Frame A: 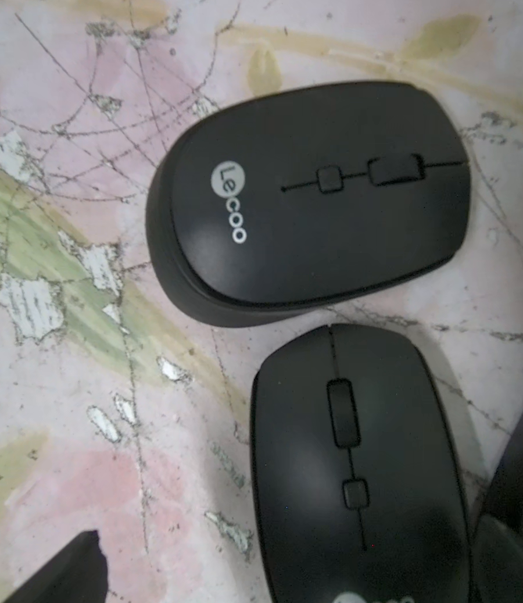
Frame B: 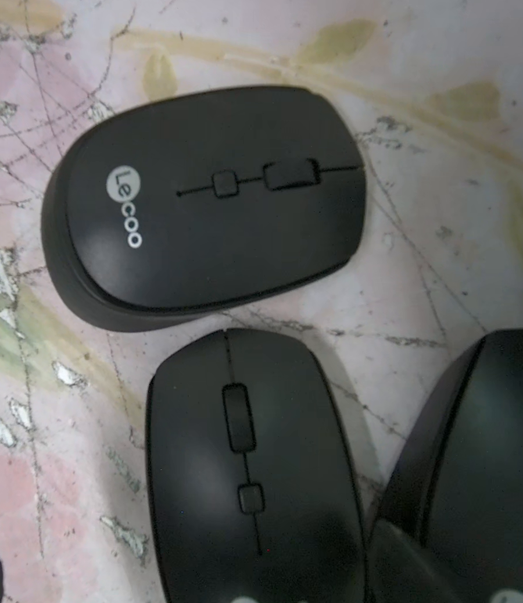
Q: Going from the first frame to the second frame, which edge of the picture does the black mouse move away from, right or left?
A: Right
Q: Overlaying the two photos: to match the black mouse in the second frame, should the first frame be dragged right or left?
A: Left
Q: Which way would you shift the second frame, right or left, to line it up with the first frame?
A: Right
